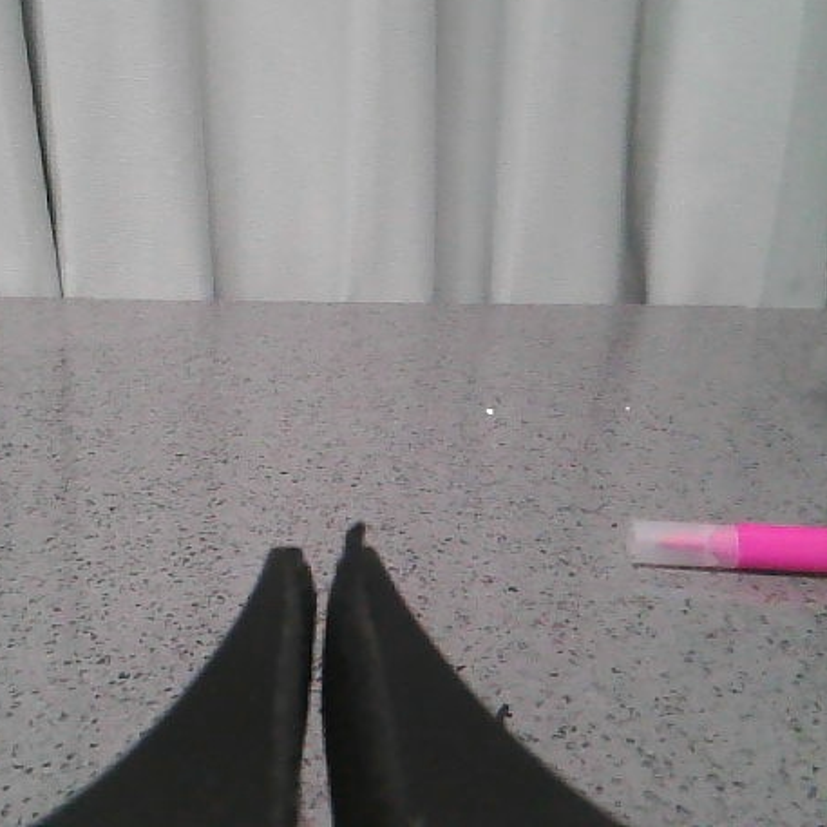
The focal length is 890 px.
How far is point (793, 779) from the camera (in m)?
0.228
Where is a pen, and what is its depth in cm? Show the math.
Location: (764, 549)
Edge pixels: (763, 571), (765, 524)
Size in the image = sqrt((765 - 763)**2 + (571 - 524)**2) = 47 px
True size ~ 1.6 cm
Distance from the camera = focal length * true size / size in the image = 890 * 1.6 / 47 = 30.3 cm
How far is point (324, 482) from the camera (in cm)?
37.7
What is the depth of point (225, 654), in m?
0.085
